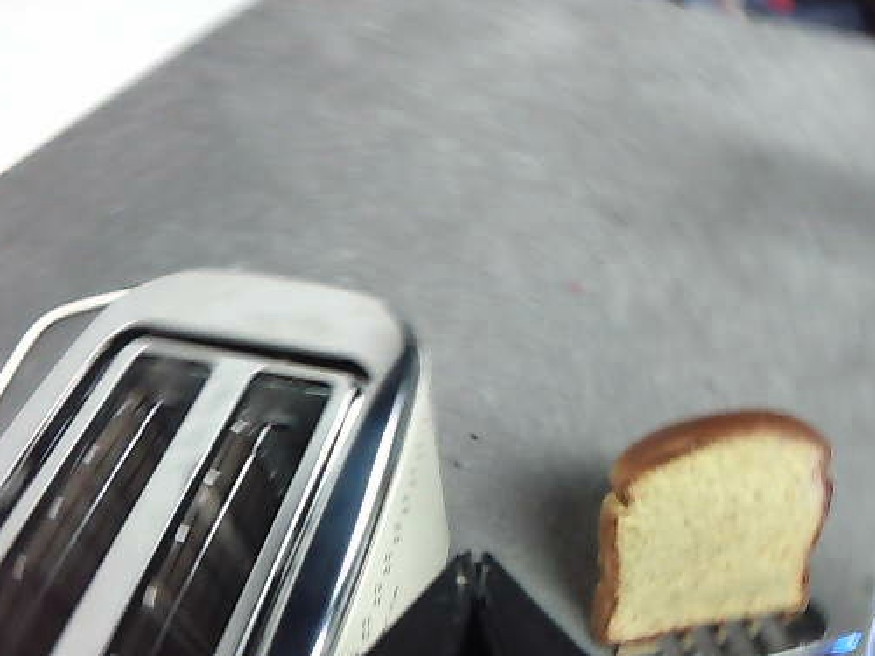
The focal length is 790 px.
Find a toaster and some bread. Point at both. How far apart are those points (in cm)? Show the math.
Toaster: pixel (202, 522), depth ≈ 30.8 cm
Bread: pixel (714, 506), depth ≈ 38.0 cm
Difference across the image ≈ 22.0 cm
Depth difference = 38.0 - 30.8 = 7.2 cm
Total distance = sqrt(difference across the image^2 + depth difference^2) = sqrt(22.0^2 + 7.2^2) = 23.1 cm
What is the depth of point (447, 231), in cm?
65.6
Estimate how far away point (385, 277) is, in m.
0.62
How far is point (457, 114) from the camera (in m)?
0.76
